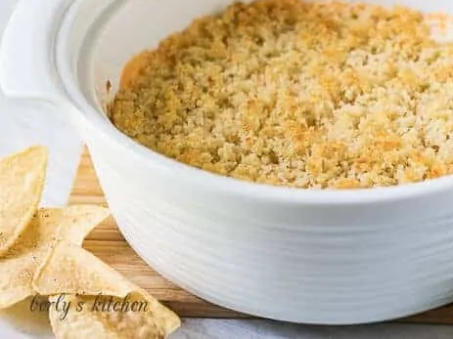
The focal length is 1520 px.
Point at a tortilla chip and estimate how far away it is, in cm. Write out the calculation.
Pixel: (78, 274)
Opposite edges: (40, 267), (138, 288)
Apparent size = sqrt((138 - 40)^2 + (288 - 267)^2) = 100 px
True size ≈ 4.3 cm
Depth = focal length * true size / apparent size = 1520 * 4.3 / 100 = 65.4 cm
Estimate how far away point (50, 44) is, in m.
0.661
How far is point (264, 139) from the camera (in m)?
0.697
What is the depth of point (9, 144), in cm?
78.7
